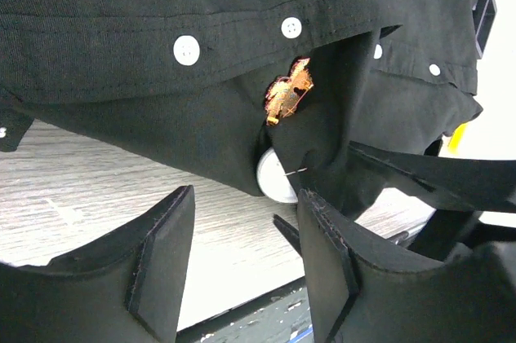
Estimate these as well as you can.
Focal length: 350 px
Reading the photo right to left like a line of Arabic text, do you come to the garment near (108, 90) after or before the photo's centre?
after
If this photo were placed immediately to the left of another photo, would the garment near (108, 90) be closer to the join than to this photo's outer edge?
no
If you slide a sheet of paper up over the printed photo from its bottom edge, which of the brooch or the white disc gets hidden first?
the white disc
